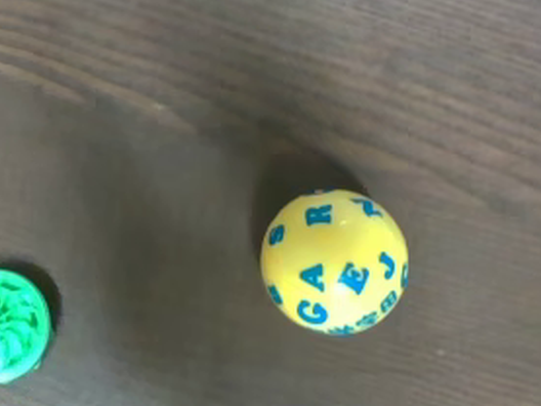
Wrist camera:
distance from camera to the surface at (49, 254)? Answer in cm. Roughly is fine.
The camera is 31 cm from the surface at (49, 254).
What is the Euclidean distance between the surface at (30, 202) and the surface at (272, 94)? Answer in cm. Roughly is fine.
Looks like 14 cm.
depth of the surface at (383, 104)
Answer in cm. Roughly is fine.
37 cm from the camera.
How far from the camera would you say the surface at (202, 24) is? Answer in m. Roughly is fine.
About 0.37 m.
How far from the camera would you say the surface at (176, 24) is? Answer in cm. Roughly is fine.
Depth: 36 cm.
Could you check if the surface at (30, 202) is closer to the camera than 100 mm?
no
